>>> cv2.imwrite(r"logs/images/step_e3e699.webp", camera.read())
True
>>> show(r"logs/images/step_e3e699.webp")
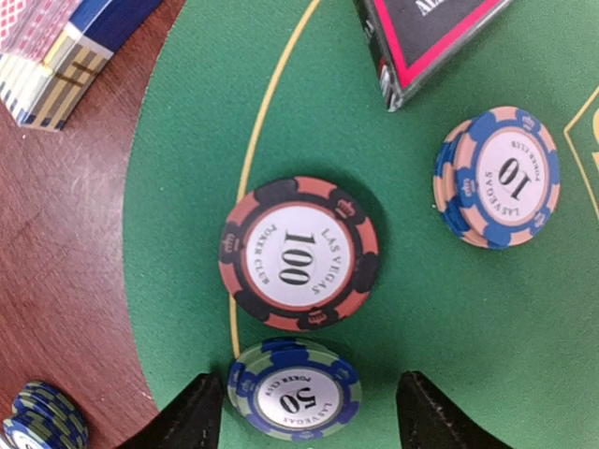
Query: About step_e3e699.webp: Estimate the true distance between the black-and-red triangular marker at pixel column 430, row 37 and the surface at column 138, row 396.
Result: About 15.3 cm, straight-line.
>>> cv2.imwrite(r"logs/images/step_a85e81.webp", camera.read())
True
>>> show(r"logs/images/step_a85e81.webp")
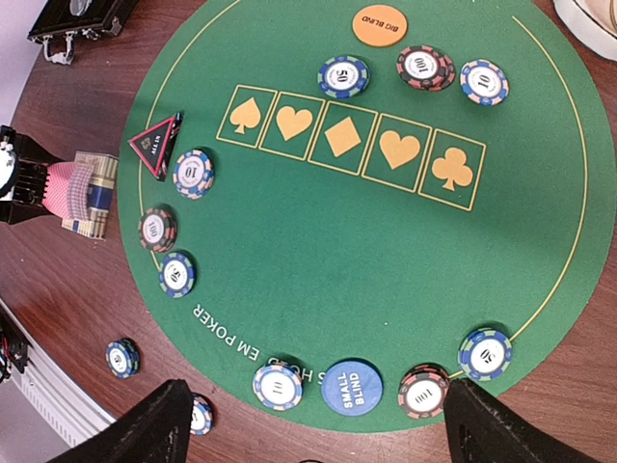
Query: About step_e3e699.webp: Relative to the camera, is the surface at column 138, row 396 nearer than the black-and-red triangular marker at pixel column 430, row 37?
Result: no
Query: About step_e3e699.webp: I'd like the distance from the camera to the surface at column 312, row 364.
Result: I'd say 8.7 cm.
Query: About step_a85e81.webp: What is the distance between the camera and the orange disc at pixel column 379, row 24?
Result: The depth is 25.1 cm.
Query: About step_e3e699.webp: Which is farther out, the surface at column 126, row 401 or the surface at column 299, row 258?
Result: The surface at column 126, row 401, I'd say.
